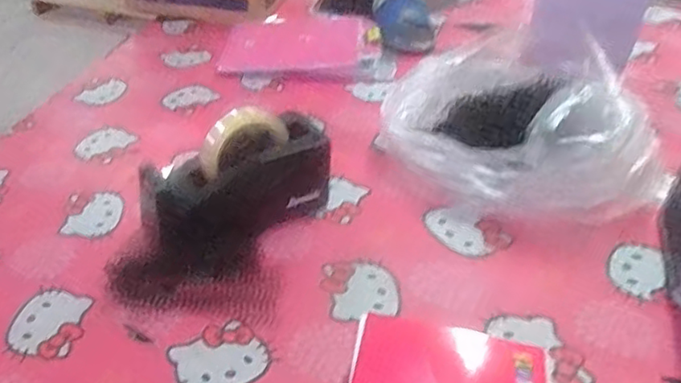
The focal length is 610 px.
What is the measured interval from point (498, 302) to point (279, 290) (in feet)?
0.68

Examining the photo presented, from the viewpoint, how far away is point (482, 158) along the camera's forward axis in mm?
687

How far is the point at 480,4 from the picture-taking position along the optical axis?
1.19 meters

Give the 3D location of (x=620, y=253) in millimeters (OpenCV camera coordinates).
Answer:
(276, 63, 672)

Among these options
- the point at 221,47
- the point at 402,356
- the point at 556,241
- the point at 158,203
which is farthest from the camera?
the point at 221,47

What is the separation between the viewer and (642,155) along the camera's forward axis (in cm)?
65.8

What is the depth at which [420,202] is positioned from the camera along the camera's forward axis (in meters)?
0.72

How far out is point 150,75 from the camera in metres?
0.96

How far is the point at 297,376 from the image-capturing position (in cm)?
52.6

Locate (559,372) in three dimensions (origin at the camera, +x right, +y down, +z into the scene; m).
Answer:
(0.179, 0.151, 0.550)

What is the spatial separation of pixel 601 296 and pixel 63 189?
59.3cm

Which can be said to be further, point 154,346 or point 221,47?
point 221,47

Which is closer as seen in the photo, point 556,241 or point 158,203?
point 158,203

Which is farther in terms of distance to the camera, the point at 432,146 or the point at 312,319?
the point at 432,146

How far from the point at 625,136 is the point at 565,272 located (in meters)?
0.14

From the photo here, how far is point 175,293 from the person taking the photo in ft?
1.91

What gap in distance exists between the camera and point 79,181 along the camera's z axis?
71.8cm

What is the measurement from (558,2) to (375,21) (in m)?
0.31

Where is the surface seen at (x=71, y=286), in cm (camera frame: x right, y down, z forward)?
(-27.6, 9.8, 58.9)

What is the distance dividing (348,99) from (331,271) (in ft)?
1.16

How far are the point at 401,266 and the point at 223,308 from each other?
0.618ft

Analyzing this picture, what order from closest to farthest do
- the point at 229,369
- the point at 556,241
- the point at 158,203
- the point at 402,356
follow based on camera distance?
the point at 402,356 < the point at 229,369 < the point at 158,203 < the point at 556,241

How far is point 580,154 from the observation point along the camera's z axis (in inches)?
25.39
